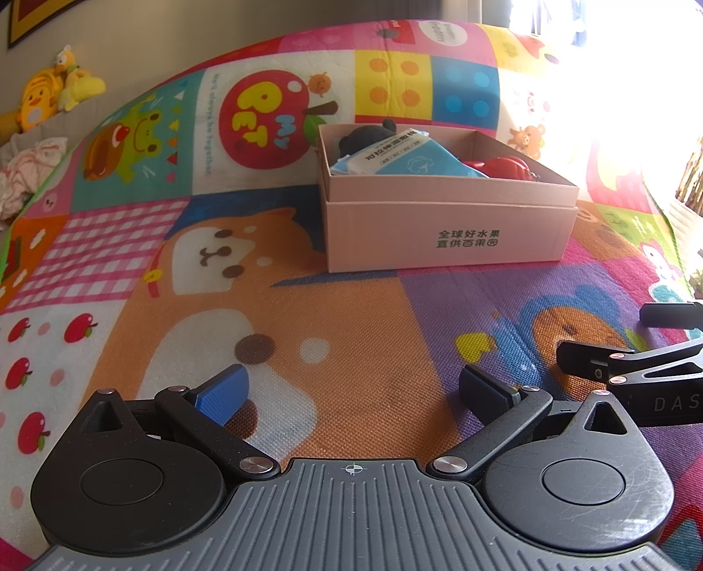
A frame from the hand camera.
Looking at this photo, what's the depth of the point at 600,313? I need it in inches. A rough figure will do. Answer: 7
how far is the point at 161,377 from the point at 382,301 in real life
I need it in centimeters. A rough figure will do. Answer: 14
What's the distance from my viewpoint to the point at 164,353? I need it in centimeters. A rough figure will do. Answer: 17
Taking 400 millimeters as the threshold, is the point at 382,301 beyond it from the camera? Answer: no
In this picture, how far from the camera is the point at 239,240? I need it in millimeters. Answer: 265
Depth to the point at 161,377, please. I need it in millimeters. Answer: 152
